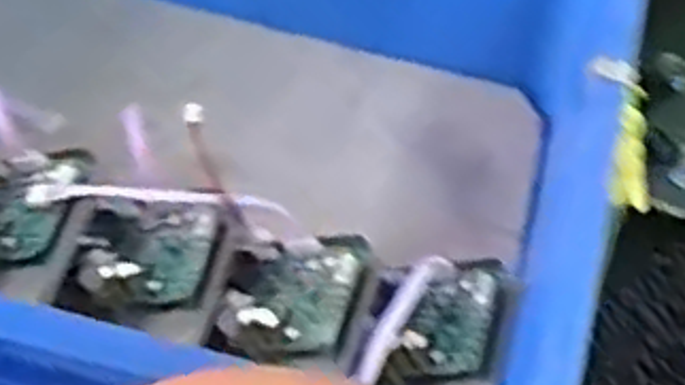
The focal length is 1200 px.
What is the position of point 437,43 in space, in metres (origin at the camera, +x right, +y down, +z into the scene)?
(0.067, -0.105, 0.851)

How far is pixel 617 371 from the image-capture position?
0.66 metres

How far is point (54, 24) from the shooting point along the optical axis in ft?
2.88

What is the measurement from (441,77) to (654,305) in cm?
27.6

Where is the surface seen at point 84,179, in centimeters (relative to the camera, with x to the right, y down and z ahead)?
(-14.0, -0.7, 65.8)

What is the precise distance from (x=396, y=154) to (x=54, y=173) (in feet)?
0.79

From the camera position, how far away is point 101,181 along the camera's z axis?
659mm

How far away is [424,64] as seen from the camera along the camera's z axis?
0.87m

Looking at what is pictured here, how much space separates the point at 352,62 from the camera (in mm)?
856

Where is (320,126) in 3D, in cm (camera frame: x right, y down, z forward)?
(-1.4, -4.3, 78.8)

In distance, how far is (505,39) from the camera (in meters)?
0.82

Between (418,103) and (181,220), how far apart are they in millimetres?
266

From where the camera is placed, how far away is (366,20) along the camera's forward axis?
34.13 inches

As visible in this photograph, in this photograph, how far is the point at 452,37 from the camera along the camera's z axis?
84.0 cm

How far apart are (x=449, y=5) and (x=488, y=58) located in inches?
1.78

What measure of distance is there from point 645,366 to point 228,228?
243 millimetres

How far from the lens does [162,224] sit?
651mm

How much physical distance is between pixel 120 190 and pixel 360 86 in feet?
0.75
